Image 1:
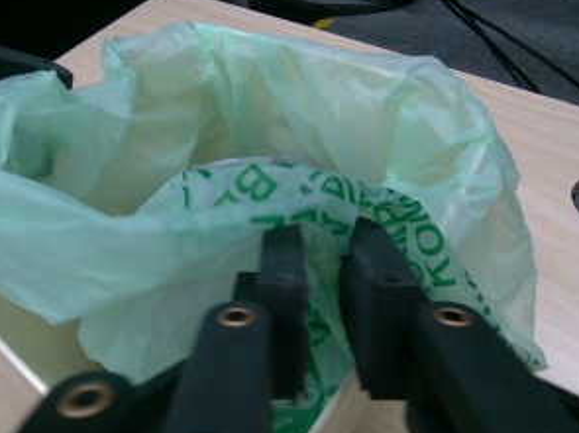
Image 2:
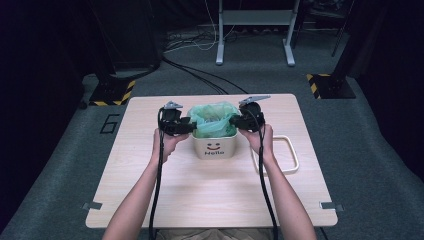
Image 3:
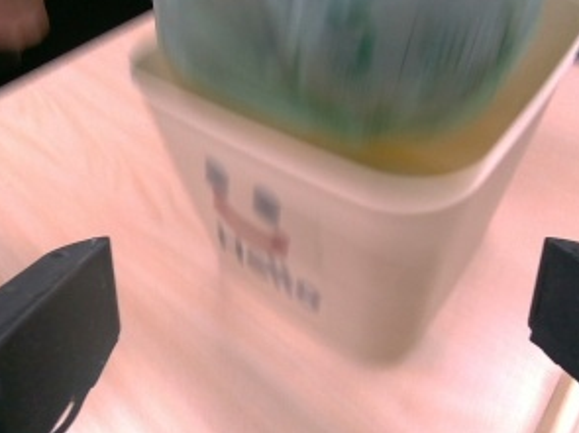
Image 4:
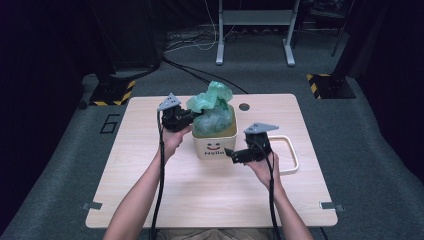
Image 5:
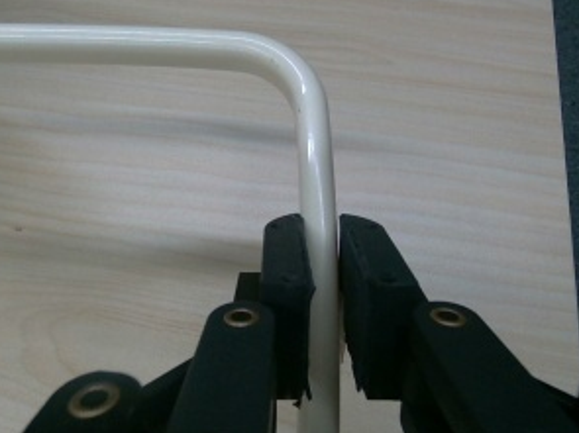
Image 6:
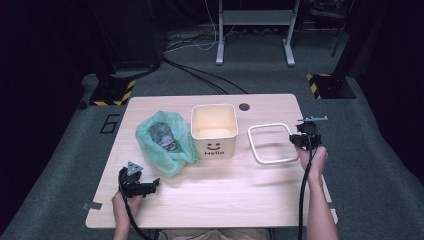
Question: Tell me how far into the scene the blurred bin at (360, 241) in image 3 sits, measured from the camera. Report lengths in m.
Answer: 0.150 meters.

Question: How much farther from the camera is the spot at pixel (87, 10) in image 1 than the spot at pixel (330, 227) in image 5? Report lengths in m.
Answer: 0.587 meters.

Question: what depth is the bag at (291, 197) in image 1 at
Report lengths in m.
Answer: 0.097 meters.

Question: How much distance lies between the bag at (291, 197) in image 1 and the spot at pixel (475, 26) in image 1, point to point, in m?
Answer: 1.617 meters.

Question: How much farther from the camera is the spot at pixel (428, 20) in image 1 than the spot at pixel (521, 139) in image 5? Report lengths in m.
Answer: 1.300 meters.

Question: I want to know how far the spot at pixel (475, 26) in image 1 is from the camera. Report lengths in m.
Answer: 1.444 meters.

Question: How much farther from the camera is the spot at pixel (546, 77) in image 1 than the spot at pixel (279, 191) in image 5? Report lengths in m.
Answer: 1.062 meters.

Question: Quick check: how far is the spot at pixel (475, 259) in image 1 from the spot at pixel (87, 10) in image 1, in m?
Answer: 0.750 meters.

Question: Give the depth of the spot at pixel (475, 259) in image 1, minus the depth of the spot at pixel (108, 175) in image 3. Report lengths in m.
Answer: -0.224 meters.

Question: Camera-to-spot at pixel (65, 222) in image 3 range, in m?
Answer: 0.331 meters.

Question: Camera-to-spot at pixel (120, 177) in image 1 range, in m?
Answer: 0.193 meters.

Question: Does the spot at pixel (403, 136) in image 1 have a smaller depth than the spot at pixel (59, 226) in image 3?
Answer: Yes.

